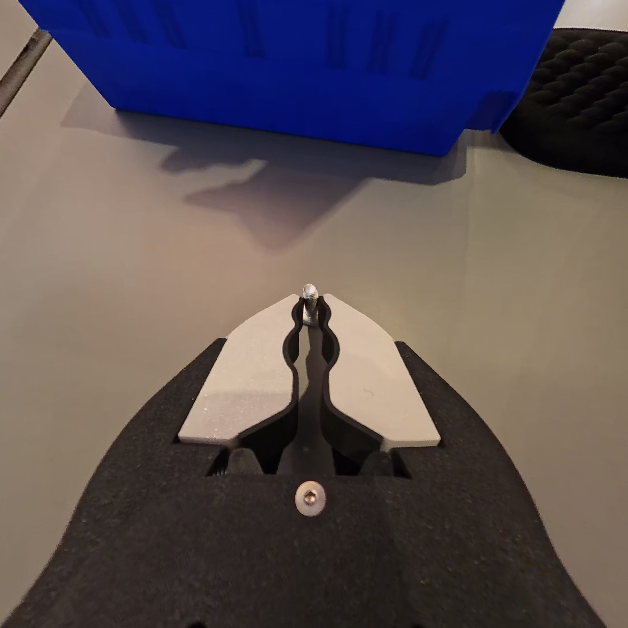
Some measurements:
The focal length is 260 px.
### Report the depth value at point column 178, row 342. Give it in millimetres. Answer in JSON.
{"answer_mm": 157}

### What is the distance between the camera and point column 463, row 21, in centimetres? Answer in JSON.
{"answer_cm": 11.9}

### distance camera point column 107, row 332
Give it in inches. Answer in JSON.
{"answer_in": 6.2}

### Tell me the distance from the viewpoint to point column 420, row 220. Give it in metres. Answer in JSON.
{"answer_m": 0.180}

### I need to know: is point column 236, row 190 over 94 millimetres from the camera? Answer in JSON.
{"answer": true}

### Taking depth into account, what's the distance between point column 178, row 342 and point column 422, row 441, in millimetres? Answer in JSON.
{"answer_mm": 142}

